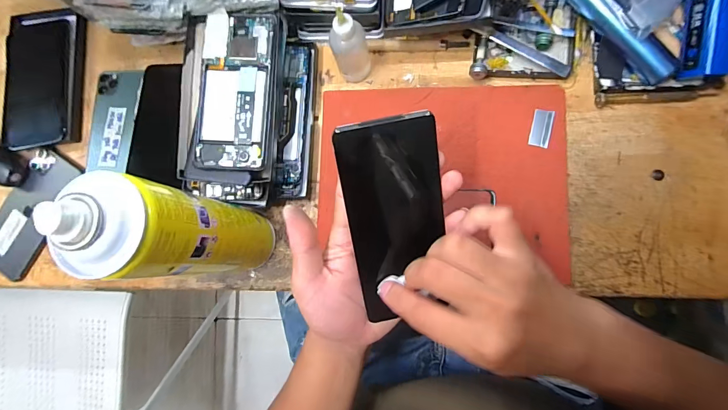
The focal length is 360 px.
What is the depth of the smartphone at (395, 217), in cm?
27.1
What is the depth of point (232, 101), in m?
0.354
